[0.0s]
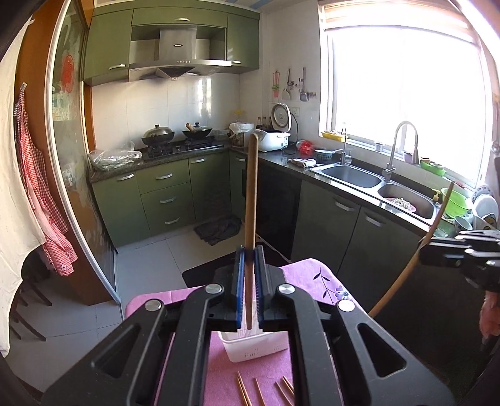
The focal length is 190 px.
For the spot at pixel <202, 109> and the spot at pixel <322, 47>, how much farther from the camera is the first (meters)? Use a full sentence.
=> In this image, the spot at pixel <202, 109> is behind the spot at pixel <322, 47> by roughly 0.810m.
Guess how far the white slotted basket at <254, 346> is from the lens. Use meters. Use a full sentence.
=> The depth of the white slotted basket at <254, 346> is 0.248m.
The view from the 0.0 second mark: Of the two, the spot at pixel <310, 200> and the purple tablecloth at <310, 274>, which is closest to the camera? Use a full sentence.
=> Looking at the spot at pixel <310, 200> and the purple tablecloth at <310, 274>, what sits nearer the lens is the purple tablecloth at <310, 274>.
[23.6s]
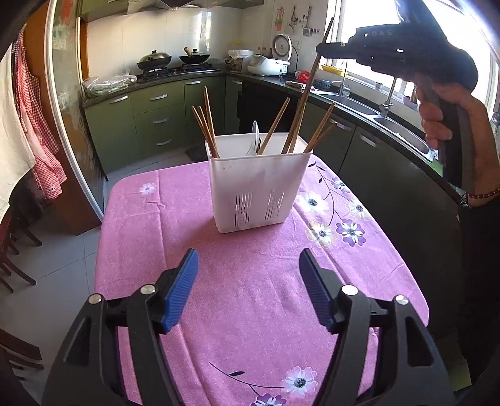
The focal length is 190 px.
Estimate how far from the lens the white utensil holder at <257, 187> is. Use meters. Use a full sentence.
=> In camera coordinates, the white utensil holder at <257, 187> has a depth of 0.271m.
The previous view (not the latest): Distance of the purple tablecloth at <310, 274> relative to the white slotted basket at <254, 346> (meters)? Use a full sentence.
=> The distance from the white slotted basket at <254, 346> to the purple tablecloth at <310, 274> is 0.316m.
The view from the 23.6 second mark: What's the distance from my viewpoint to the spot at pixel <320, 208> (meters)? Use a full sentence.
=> The camera depth at the spot at pixel <320, 208> is 0.398m.
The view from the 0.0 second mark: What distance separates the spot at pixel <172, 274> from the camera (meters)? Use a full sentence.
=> The picture puts the spot at pixel <172, 274> at a depth of 1.383m.
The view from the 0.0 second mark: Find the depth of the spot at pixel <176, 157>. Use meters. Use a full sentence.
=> The spot at pixel <176, 157> has a depth from the camera of 1.495m.
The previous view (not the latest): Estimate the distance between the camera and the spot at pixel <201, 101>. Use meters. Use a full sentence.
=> From where the picture was taken, the spot at pixel <201, 101> is about 1.895m away.
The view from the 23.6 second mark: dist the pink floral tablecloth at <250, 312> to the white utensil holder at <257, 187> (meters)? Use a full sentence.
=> Going straight from the pink floral tablecloth at <250, 312> to the white utensil holder at <257, 187> covers 0.180m.
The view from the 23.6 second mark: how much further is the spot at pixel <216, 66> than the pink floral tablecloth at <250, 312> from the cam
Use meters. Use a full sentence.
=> The difference in camera distance, the spot at pixel <216, 66> minus the pink floral tablecloth at <250, 312>, is 1.433m.
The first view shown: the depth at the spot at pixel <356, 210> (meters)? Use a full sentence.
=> The estimated depth of the spot at pixel <356, 210> from the camera is 0.828m.
